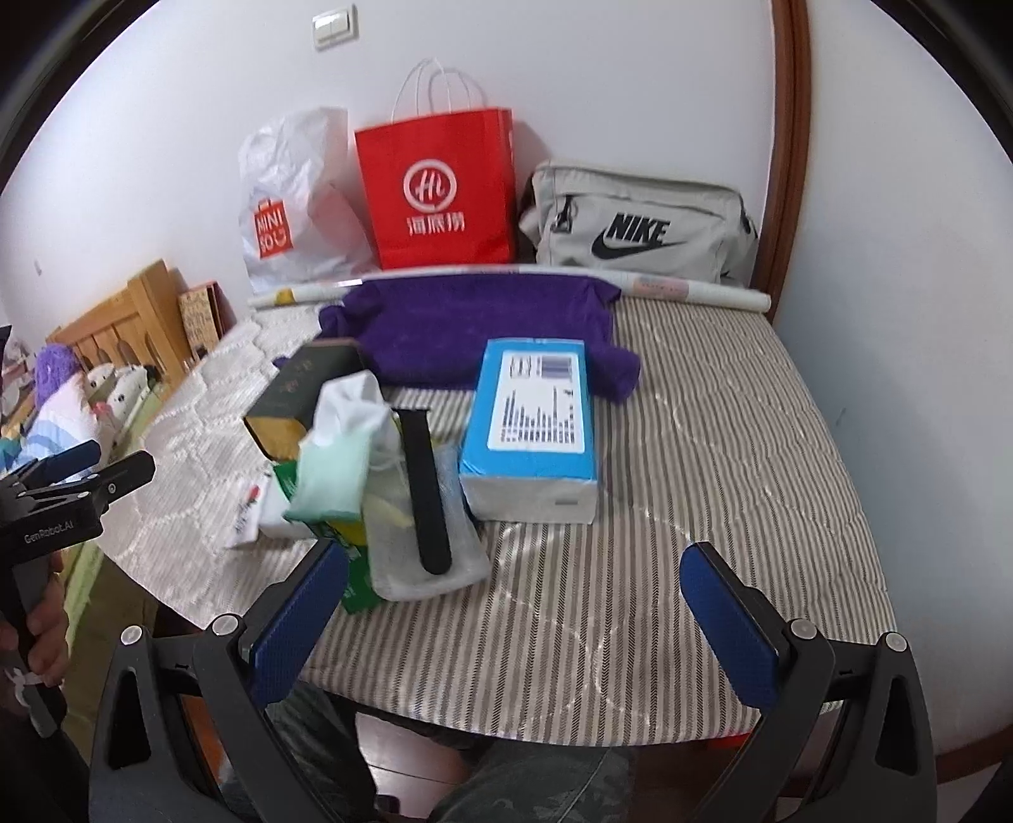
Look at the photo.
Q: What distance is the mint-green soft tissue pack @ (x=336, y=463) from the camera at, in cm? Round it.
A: 24
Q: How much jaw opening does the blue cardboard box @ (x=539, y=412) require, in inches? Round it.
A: 4
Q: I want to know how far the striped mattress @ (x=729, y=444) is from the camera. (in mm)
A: 332
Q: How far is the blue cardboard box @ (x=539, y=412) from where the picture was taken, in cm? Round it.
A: 28
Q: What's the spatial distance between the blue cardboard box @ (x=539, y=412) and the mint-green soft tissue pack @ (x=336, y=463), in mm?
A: 147
